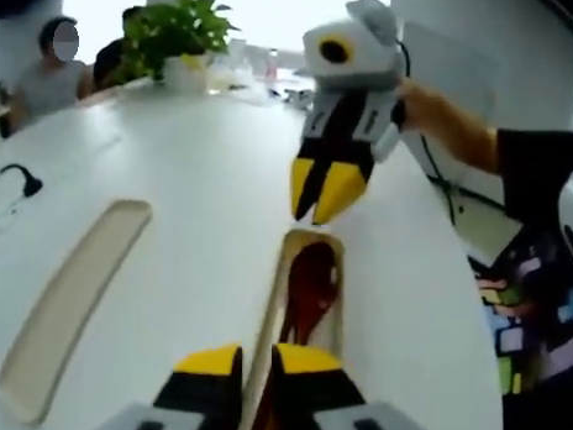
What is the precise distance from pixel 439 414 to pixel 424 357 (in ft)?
0.160

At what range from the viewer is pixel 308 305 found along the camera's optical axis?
0.563 feet

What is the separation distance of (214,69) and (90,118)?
41.8 cm

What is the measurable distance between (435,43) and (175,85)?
6.695 feet

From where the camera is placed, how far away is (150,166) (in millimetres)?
322

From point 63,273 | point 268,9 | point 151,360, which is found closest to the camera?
point 151,360

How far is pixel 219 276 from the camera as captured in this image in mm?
194

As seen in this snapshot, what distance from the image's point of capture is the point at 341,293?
0.186m

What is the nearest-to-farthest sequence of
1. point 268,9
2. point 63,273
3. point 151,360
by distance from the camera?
point 151,360, point 63,273, point 268,9

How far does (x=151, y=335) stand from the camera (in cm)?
14.3

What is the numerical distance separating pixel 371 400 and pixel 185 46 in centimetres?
92.2

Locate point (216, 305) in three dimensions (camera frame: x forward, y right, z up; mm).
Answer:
(172, -49, -65)

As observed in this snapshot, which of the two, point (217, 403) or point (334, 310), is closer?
point (217, 403)

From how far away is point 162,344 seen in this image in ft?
0.458

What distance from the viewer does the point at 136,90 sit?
823 mm

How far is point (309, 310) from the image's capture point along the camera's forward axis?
0.170 metres

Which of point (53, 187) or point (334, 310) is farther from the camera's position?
point (53, 187)

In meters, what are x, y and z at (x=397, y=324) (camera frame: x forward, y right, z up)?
(0.177, 0.089, -0.084)

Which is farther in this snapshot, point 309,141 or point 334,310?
point 309,141

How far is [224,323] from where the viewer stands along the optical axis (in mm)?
162

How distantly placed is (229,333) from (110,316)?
0.090 m

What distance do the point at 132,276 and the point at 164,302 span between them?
4.1 cm

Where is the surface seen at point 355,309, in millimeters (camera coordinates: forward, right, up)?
(186, 54, -72)
